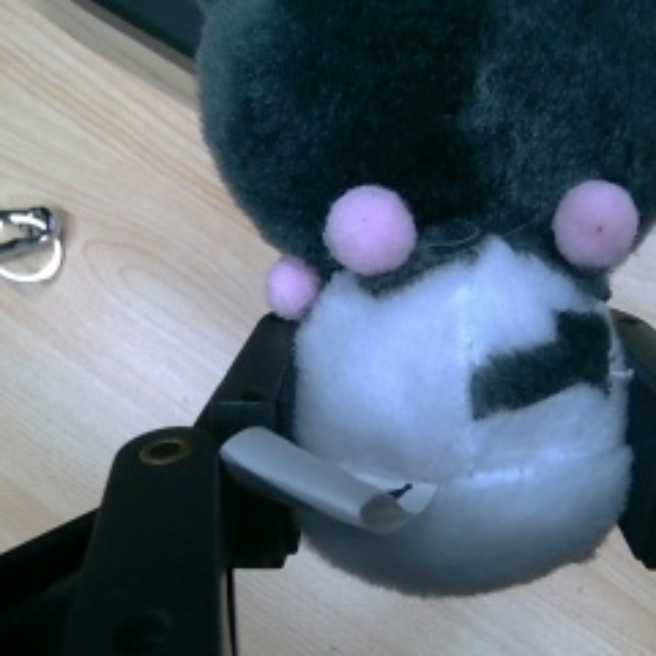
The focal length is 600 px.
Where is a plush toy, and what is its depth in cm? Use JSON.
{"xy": [449, 138], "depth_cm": 7.3}
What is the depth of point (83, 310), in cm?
26.7
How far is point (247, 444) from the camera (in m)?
0.072
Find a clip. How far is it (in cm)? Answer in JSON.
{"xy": [34, 222], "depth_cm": 26.4}
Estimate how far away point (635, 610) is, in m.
0.234
